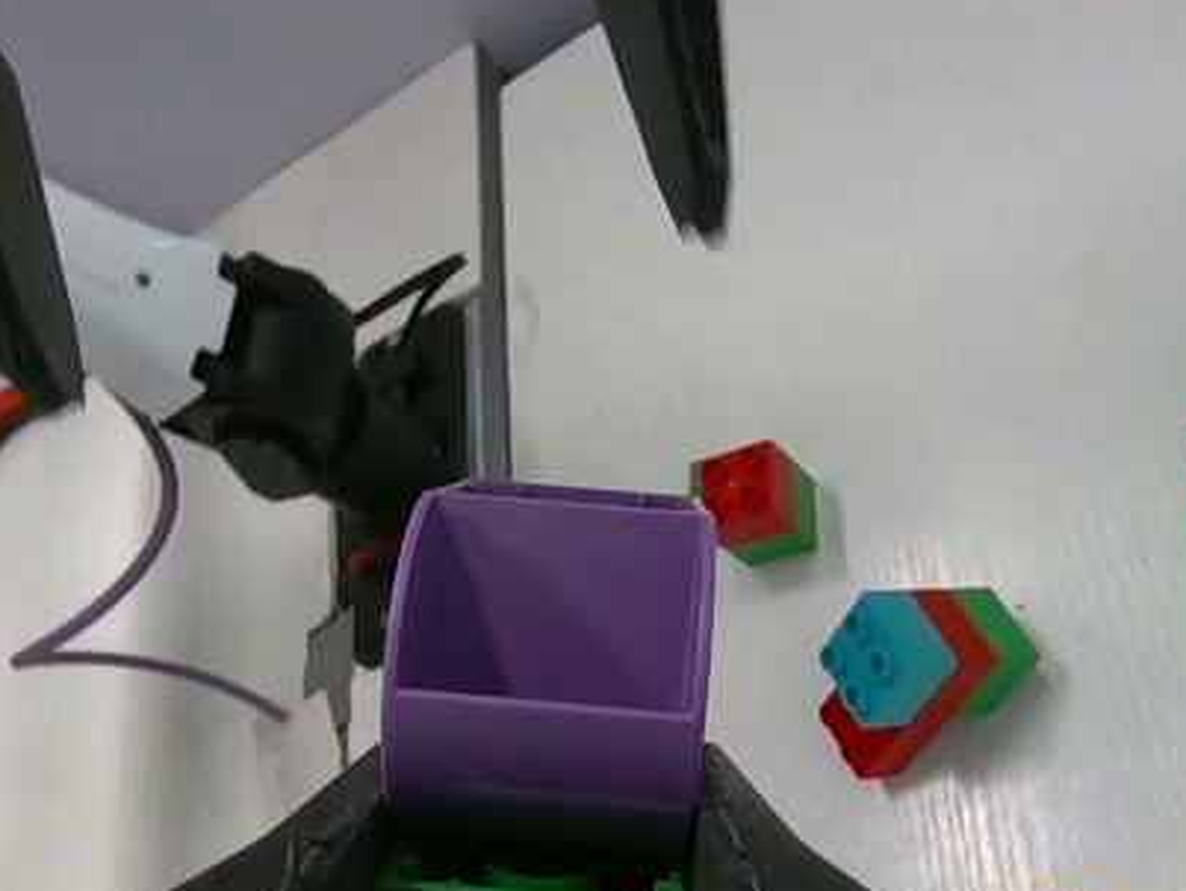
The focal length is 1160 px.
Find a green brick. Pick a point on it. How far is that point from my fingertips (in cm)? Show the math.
Where the fingertips would meet: pixel (545, 767), depth ≈ 14.9 cm
Green brick: pixel (1019, 656), depth ≈ 37.4 cm
Ahead = object depth - fingertip depth = 37.4 - 14.9 = 22.5 cm
Right of the fingertips ≈ 14.5 cm
Down from the fingertips ≈ -0.8 cm
Distance = √(ahead² + right² + down²) = √(22.5² + 14.5² + (-0.8)²) = 26.8 cm
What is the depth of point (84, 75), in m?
0.724
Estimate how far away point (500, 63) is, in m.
0.722
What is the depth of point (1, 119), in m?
0.144
